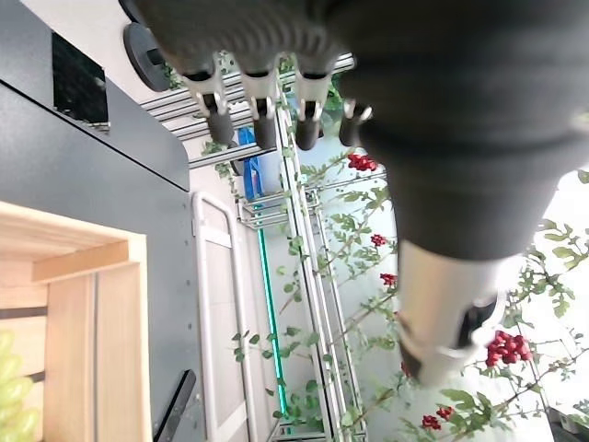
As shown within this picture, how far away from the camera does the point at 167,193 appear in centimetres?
66.7

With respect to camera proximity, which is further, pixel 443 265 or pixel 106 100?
pixel 106 100

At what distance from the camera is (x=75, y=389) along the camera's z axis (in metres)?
0.298

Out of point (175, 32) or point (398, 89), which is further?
point (175, 32)

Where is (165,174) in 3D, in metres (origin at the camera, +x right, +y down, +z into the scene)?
(-0.316, -0.147, 0.673)

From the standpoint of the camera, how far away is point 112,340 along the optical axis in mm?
307

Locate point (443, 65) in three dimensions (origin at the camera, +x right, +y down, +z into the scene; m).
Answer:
(0.025, -0.031, 0.052)

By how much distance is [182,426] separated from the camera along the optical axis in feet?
1.716

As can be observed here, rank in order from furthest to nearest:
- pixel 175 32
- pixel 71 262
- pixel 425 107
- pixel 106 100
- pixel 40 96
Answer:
pixel 106 100
pixel 40 96
pixel 71 262
pixel 175 32
pixel 425 107

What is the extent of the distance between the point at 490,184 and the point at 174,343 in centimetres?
61.7

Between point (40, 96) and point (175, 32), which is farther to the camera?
point (40, 96)

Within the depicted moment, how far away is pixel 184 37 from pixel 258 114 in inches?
2.97

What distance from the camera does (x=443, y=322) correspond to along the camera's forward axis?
8.2cm

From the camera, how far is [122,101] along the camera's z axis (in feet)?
1.866

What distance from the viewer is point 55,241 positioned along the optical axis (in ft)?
0.930

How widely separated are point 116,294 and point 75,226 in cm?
9.6

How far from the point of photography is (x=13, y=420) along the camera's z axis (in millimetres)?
254

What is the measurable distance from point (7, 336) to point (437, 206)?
382mm

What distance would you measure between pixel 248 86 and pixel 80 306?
328 mm

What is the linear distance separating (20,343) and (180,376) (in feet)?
1.015

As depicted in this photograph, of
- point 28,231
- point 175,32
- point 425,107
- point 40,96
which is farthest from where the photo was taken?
point 40,96

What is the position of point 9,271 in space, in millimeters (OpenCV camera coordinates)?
(-311, 36, 306)

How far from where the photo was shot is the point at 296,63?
114 millimetres
